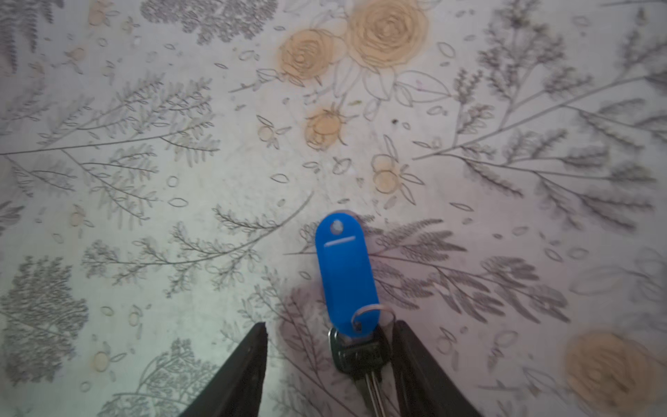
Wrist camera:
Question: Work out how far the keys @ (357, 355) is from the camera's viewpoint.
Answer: 9.7 cm

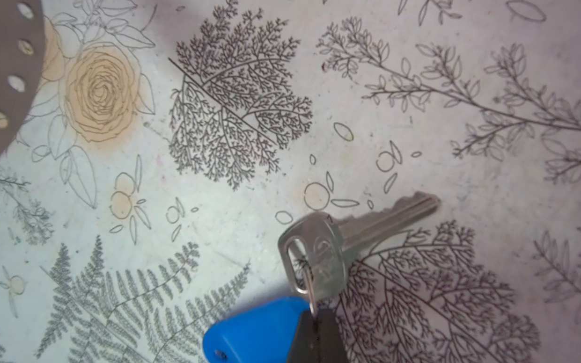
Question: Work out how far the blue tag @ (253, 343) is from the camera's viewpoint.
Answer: 11.1 cm

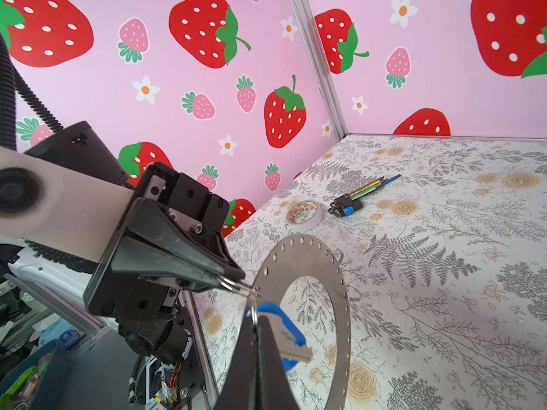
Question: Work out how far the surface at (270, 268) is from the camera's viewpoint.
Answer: 12.3 cm

